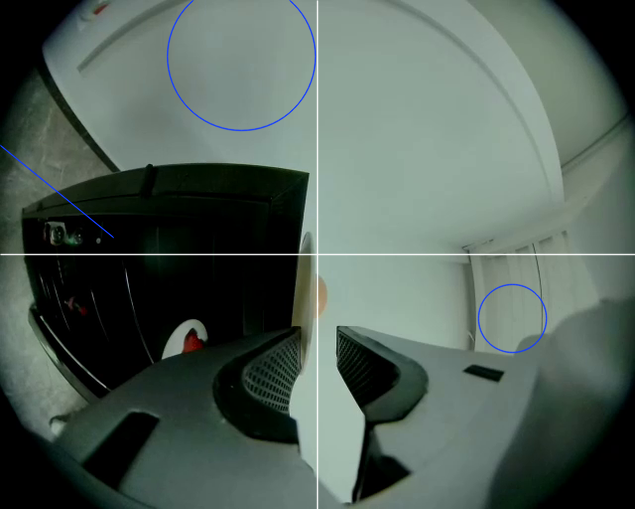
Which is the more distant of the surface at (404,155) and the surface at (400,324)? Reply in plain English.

The surface at (400,324), by depth.

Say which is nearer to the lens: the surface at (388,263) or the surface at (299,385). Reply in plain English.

I'd say the surface at (299,385).

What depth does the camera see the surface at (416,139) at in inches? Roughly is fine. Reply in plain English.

That's 14in.

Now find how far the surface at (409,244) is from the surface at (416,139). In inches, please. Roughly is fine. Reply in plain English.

Roughly 31in.

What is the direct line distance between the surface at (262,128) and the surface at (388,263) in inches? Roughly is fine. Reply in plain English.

approx 39in

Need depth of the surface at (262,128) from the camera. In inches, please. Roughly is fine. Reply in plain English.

The camera is 14in from the surface at (262,128).

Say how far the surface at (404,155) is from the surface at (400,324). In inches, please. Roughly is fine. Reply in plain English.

Straight line: 39in.

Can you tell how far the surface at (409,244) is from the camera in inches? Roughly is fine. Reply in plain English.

40in.

